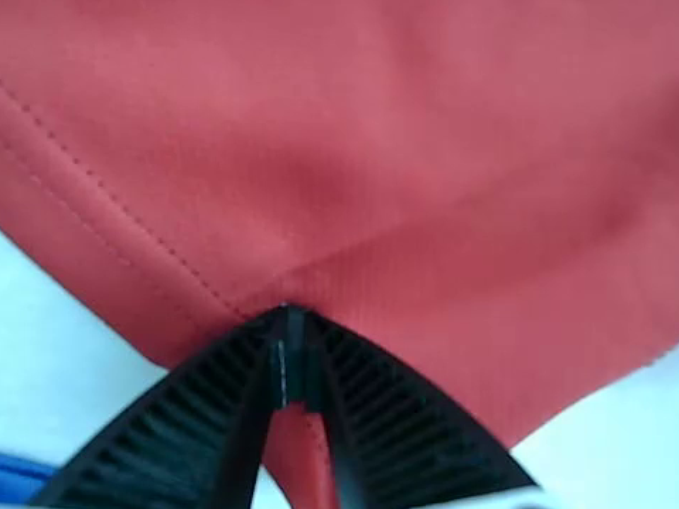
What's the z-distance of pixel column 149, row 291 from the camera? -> Looks like 12.6 centimeters.
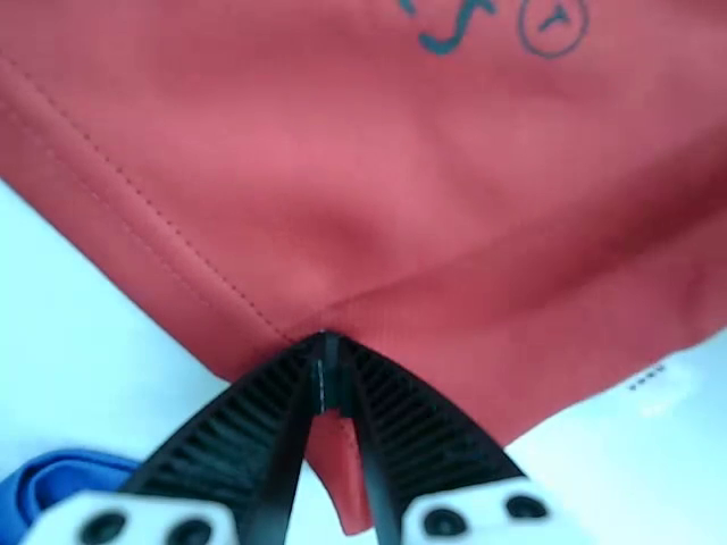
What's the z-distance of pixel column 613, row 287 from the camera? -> Looks like 15.0 centimeters.
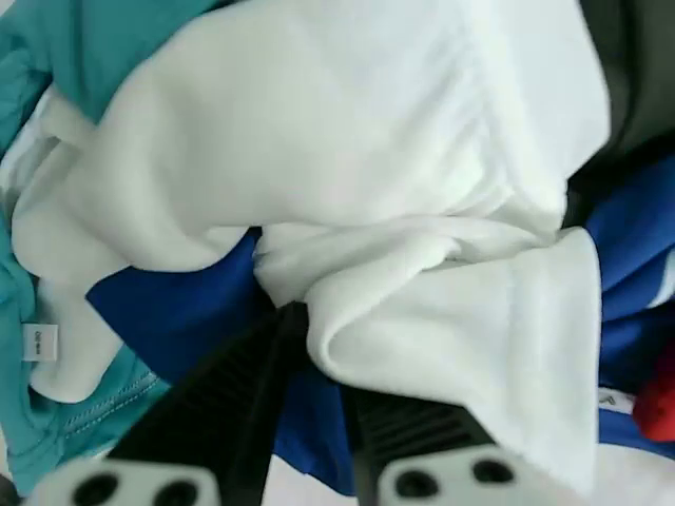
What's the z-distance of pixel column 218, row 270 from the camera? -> Looks like 15.6 centimeters.
